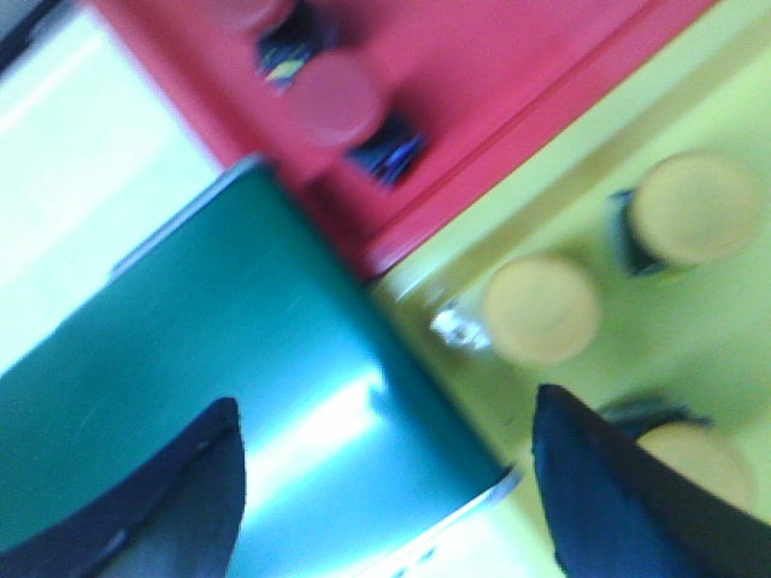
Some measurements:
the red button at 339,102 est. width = 3.3 centimetres
